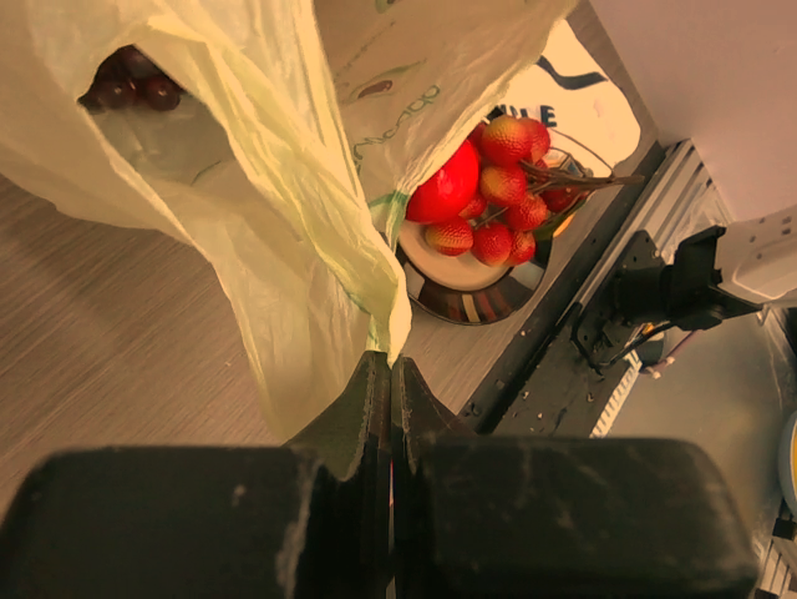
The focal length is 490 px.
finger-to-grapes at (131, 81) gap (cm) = 26.5
